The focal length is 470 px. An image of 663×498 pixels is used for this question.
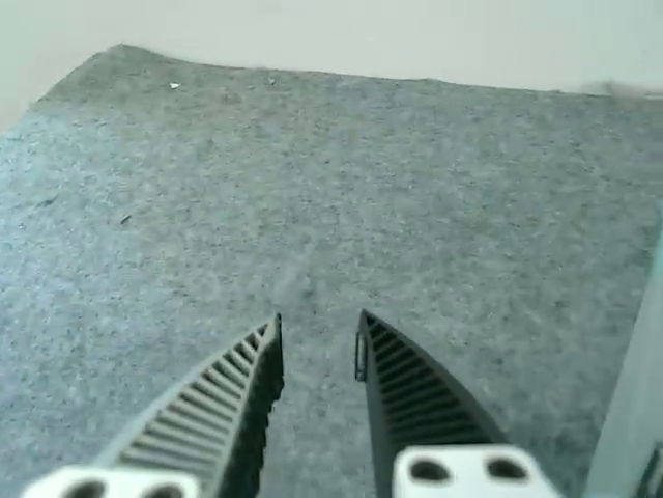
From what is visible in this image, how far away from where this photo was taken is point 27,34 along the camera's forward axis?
430 mm

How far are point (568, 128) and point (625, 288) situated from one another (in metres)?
0.128

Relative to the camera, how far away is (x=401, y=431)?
0.087 meters

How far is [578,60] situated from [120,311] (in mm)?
349

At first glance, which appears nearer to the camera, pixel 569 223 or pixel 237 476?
pixel 237 476

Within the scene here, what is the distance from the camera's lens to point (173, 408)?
90 millimetres

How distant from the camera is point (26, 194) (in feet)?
1.070

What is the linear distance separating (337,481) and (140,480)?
15.7 cm

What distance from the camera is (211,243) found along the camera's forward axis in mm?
290

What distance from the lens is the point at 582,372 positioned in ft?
0.748

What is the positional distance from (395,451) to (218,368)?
4.4 cm

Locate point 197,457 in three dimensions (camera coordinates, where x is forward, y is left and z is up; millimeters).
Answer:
(78, 22, -34)

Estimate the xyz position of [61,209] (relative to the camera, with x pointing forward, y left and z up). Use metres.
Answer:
(0.315, 0.180, 0.028)

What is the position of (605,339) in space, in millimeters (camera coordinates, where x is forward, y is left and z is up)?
(236, -138, -44)

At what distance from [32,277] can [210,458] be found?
0.857 ft

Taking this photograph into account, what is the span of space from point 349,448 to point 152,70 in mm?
347

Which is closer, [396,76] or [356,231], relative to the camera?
[356,231]

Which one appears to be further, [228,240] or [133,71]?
[133,71]

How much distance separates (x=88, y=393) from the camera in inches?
9.38

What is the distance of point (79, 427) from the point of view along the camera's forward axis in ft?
0.751

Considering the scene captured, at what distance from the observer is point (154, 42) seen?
16.27 inches

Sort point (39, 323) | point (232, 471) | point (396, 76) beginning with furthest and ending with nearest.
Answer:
point (396, 76) > point (39, 323) > point (232, 471)

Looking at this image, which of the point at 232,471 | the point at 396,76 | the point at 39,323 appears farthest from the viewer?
the point at 396,76
